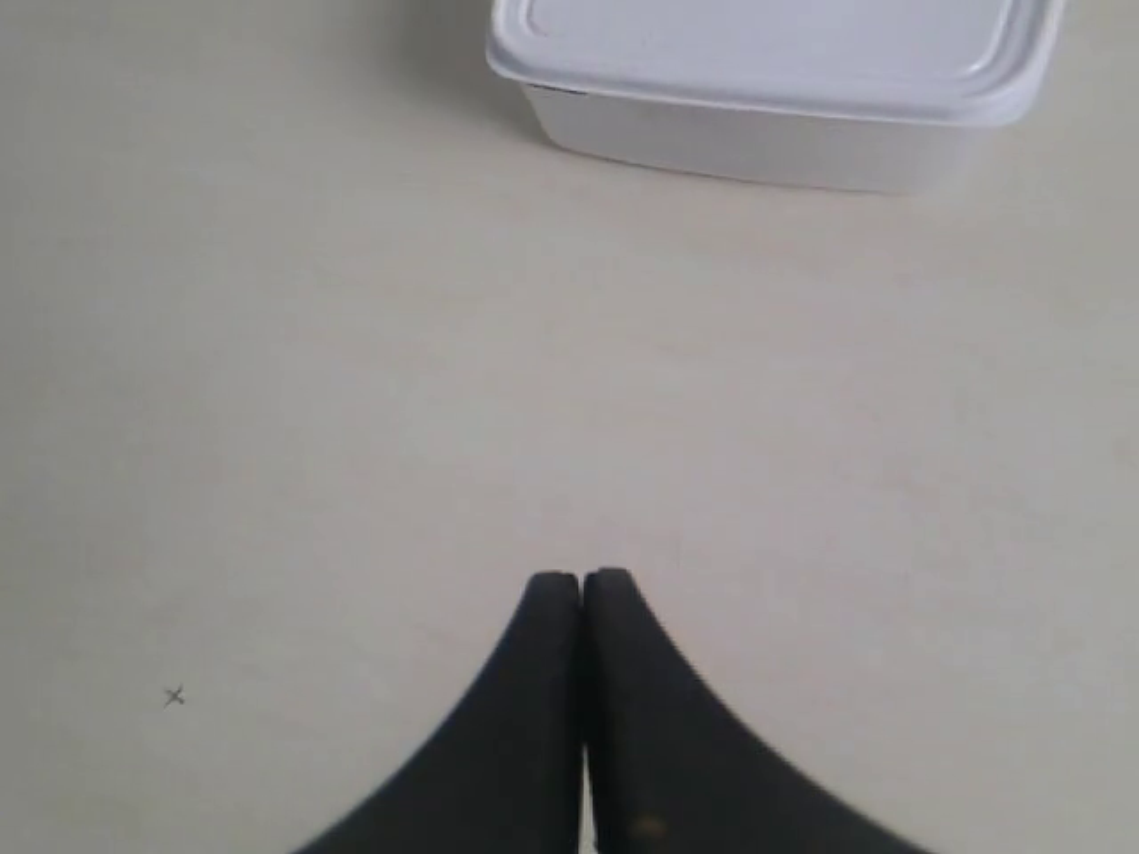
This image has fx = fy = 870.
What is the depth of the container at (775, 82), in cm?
30.6
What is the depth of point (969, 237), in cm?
34.3
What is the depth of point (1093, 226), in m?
0.33
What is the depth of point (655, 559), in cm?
32.8
